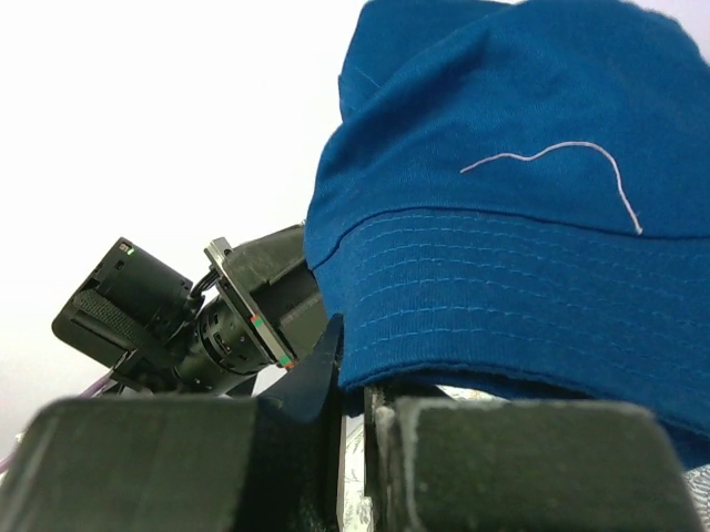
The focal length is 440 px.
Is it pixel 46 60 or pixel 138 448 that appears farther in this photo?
pixel 46 60

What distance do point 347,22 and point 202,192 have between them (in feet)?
1.099

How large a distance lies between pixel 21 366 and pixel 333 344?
71.8 cm

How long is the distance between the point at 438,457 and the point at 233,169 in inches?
26.18

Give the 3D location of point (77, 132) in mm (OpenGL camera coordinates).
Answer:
(-371, 183, -565)

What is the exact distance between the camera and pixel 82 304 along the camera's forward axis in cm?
24.6

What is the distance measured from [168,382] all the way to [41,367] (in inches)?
19.59

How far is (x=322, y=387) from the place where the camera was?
0.086 m

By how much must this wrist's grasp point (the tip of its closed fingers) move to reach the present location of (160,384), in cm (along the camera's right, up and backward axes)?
(-13.0, -5.6, -13.5)

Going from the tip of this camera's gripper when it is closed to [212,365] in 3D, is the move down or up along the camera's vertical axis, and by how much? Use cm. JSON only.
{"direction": "down", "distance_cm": 4.0}

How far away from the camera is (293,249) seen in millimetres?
203

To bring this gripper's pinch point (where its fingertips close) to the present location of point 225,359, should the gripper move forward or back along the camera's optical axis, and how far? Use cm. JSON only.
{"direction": "forward", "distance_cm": 11.4}

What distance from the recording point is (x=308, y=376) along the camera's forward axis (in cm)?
9.2

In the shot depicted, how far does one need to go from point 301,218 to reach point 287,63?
9.09 inches

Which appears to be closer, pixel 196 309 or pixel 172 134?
pixel 196 309

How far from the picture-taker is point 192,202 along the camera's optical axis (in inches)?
25.09

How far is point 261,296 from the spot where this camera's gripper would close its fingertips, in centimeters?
7.8

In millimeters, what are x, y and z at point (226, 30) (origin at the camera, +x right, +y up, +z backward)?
(-183, 333, -595)

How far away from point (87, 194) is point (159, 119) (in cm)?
14.2

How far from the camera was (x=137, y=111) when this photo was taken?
0.583 meters

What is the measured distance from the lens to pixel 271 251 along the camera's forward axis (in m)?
0.205

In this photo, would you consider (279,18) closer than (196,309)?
No

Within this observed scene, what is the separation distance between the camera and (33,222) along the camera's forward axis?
0.572 m

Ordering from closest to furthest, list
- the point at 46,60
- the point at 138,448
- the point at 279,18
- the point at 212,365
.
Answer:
the point at 138,448 < the point at 212,365 < the point at 46,60 < the point at 279,18

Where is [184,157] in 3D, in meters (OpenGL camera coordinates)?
(-0.249, 0.162, -0.618)

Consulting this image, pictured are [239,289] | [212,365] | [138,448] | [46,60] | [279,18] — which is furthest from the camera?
[279,18]

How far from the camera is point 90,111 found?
564 millimetres
